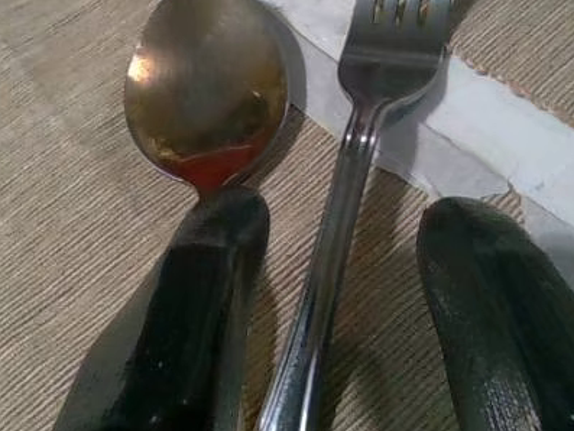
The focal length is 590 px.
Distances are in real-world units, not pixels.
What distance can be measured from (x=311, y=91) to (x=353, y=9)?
0.030 m

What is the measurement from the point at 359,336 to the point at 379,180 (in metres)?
0.036

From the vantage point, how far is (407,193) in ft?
0.422

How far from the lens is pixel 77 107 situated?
159mm

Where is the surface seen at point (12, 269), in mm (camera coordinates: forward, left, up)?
(140, 65, -13)

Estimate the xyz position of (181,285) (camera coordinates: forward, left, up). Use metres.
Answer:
(0.073, 0.013, -0.009)

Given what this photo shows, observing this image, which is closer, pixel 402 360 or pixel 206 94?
pixel 402 360

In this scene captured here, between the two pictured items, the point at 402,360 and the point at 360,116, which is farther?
the point at 360,116

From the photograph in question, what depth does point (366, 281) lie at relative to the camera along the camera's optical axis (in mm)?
120

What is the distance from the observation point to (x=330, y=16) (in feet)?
0.515

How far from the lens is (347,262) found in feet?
0.404

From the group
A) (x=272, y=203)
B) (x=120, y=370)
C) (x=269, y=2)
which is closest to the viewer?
(x=120, y=370)

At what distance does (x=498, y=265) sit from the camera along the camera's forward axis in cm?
7.7

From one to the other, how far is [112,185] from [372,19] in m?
0.080

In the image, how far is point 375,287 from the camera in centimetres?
11.9

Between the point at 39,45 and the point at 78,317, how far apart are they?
3.57 inches

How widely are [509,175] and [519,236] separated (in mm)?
44

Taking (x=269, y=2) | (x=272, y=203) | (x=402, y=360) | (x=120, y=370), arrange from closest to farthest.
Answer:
(x=120, y=370)
(x=402, y=360)
(x=272, y=203)
(x=269, y=2)

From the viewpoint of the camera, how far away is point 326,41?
0.501 ft

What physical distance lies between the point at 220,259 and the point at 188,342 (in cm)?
1.5

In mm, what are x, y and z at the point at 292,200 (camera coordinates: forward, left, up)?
(132, -1, 4)

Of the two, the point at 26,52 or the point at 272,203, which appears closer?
the point at 272,203

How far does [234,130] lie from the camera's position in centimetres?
13.9
